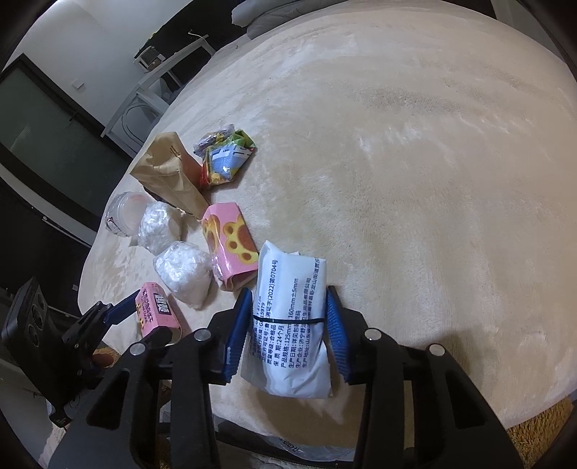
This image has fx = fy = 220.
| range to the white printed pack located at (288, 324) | 9.4 centimeters |
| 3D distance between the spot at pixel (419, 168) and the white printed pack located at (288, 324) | 13.4 centimeters |
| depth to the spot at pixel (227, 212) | 16.6 centimeters |
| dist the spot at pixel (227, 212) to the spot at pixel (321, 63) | 26.4 centimeters |
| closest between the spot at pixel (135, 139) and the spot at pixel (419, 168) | the spot at pixel (419, 168) |
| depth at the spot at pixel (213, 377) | 6.3 centimeters |
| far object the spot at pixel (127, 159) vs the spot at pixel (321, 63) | the spot at pixel (127, 159) |
